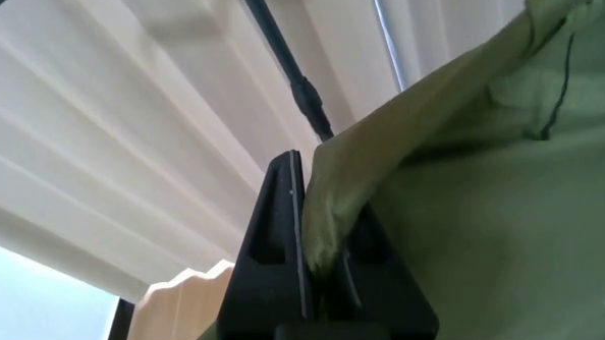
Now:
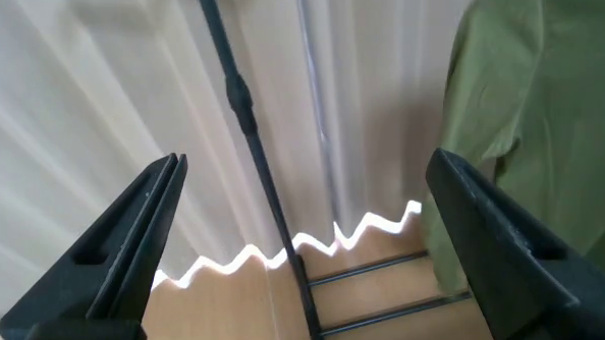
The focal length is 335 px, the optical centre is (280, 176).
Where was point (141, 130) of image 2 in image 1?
[222, 129]
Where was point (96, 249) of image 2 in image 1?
on the gripper
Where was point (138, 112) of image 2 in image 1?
[217, 113]
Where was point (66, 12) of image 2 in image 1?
[144, 34]
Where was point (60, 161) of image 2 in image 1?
[160, 162]
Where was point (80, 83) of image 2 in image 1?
[166, 94]
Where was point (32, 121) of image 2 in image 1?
[133, 132]
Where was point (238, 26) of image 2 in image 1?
[304, 13]
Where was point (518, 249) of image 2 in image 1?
on the gripper
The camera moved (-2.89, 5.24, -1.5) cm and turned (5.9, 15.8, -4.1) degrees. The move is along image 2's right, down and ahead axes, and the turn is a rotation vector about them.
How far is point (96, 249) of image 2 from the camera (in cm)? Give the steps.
Same point in image 1: it moves with the camera, so can't triangulate
Depth: about 10.4 cm
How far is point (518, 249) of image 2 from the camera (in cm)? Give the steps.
Same point in image 1: it moves with the camera, so can't triangulate
Depth: about 10.4 cm
